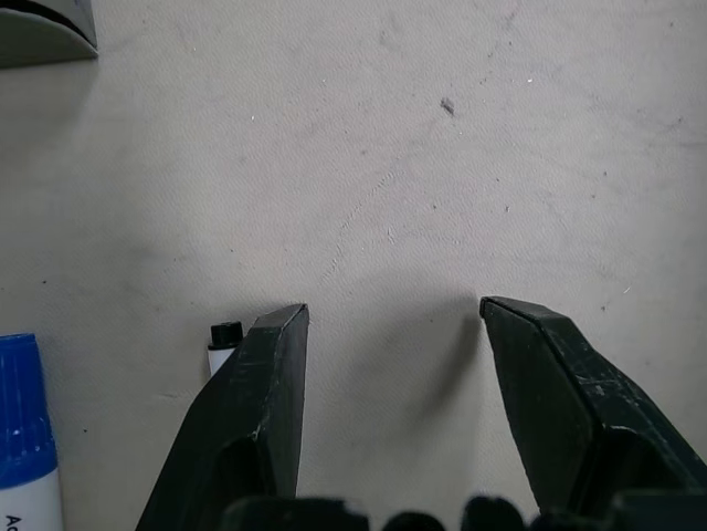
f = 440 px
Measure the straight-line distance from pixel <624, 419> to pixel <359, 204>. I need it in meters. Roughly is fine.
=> 0.07
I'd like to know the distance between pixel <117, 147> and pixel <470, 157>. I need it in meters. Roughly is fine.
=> 0.09
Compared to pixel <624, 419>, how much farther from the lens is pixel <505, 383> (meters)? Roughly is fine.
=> 0.03
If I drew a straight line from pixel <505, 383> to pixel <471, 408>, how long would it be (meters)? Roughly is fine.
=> 0.02
